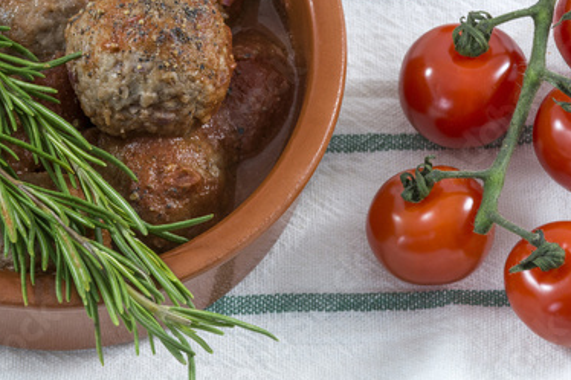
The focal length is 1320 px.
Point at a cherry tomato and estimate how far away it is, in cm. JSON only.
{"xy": [428, 231], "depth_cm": 31.8}
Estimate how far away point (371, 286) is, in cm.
33.6
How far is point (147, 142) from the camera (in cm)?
28.8
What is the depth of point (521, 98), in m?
0.321
